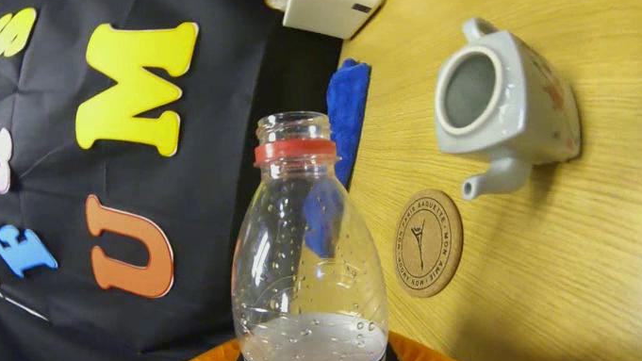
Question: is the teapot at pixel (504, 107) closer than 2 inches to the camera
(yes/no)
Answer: No

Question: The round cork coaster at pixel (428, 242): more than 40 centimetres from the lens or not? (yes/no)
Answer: No

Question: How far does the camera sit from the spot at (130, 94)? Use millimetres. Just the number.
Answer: 560

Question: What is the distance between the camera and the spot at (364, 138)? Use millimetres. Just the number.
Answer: 433

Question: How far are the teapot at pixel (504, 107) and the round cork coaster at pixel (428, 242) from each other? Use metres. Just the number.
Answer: 0.158

